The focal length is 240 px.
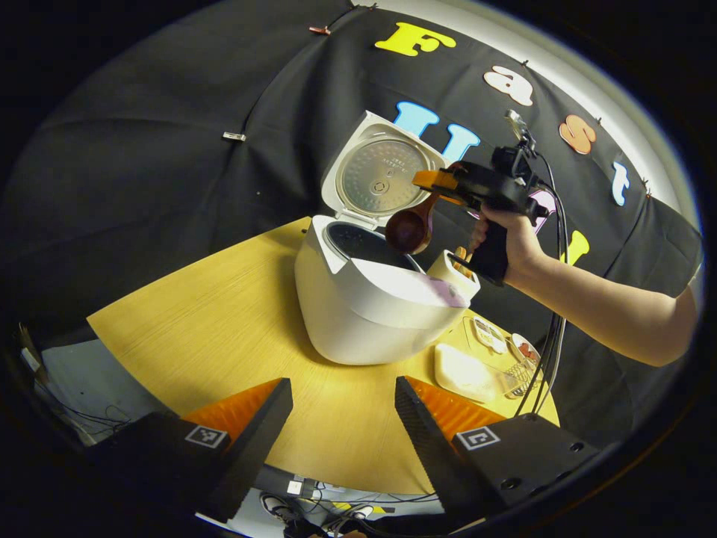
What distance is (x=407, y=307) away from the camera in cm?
26.7

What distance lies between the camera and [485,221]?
284mm

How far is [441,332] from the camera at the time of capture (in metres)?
0.346

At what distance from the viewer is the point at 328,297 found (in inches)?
11.31

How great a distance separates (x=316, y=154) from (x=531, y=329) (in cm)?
114.8

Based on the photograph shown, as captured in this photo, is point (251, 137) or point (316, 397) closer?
point (316, 397)

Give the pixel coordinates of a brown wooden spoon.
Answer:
(411,229)

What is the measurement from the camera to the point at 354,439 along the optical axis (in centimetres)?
22.5

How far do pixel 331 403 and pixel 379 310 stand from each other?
0.157 m

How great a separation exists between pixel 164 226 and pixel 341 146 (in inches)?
26.39

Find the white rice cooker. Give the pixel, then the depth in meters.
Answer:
[370,305], 0.255 meters

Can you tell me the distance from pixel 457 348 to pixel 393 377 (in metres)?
0.269

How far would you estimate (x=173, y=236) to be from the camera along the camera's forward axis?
0.657 m

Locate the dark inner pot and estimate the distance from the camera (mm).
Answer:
(370, 246), 489 mm

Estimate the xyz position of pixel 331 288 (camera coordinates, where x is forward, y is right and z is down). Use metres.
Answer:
(0.285, -0.033, 0.027)

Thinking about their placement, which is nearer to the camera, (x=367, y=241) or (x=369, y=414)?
(x=369, y=414)

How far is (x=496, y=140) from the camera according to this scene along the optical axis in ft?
2.107

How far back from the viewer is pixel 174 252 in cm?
69.4

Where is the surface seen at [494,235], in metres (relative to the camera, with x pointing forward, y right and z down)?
(0.269, 0.175, -0.050)
